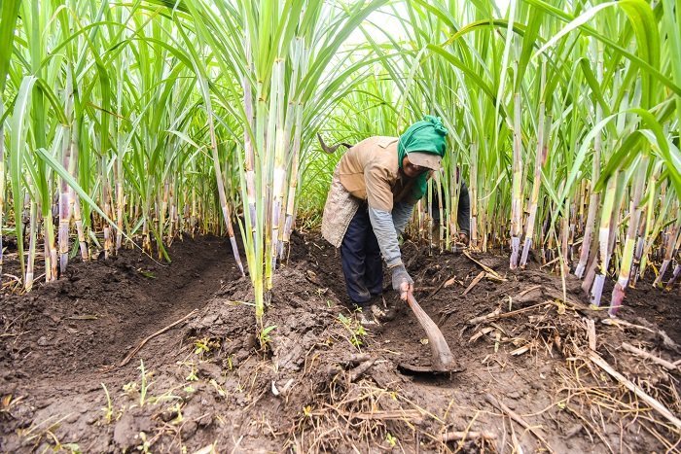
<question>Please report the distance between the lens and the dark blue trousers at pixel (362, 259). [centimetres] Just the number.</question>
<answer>284.8</answer>
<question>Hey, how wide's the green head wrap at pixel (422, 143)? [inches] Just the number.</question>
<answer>8.7</answer>
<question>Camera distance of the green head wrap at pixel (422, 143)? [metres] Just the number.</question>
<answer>2.254</answer>
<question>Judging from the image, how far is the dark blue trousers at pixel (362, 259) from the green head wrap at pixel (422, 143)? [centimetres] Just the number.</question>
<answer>87.6</answer>
